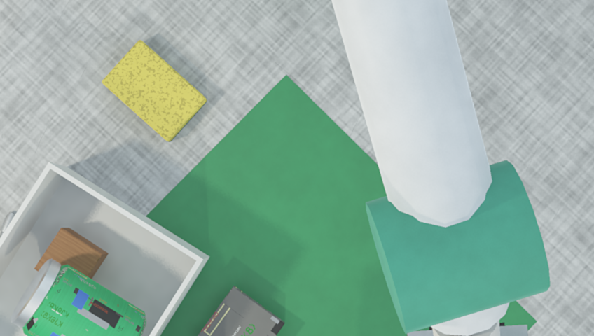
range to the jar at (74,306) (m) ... 1.52
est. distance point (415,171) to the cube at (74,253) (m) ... 0.65
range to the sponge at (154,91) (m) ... 1.65
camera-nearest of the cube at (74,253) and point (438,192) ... point (438,192)
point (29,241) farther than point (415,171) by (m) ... 0.61
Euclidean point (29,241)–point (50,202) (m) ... 0.05
